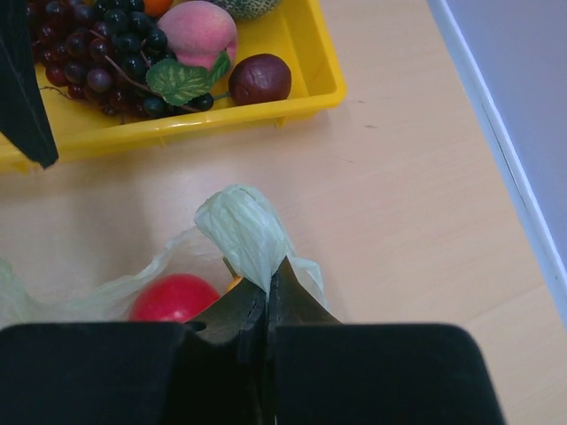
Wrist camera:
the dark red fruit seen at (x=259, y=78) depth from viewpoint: 34 cm
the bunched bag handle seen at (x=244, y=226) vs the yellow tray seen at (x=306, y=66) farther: the yellow tray
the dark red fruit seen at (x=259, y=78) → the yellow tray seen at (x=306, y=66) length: 8 cm
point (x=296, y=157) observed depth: 39 cm
